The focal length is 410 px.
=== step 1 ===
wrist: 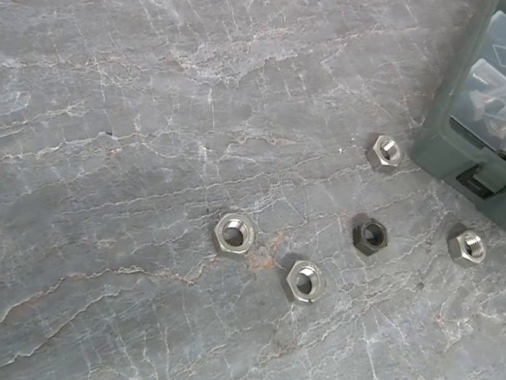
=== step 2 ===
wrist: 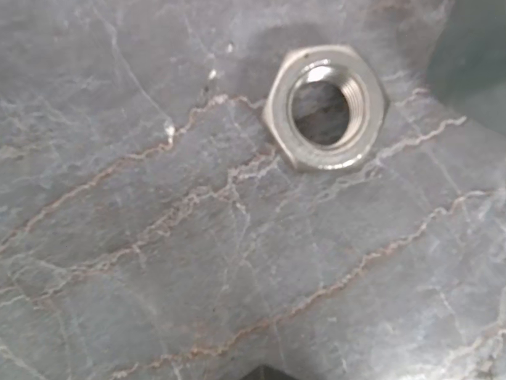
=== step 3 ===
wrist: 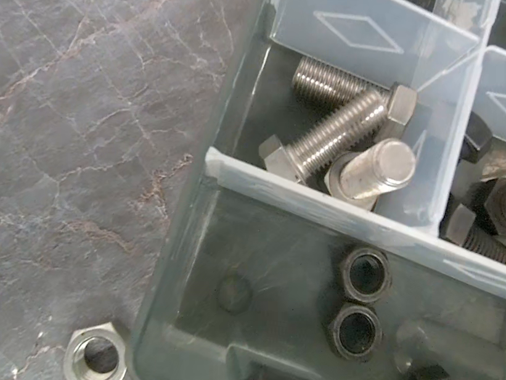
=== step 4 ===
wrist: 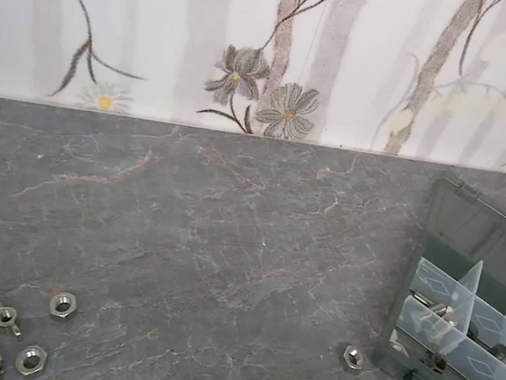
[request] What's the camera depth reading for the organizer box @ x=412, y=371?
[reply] 434mm or so.
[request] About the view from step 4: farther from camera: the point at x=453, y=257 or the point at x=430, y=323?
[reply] The point at x=453, y=257 is further away.
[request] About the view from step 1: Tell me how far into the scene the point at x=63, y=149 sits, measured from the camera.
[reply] Around 255mm.
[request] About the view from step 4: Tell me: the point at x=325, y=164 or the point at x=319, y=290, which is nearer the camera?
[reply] I'd say the point at x=319, y=290.
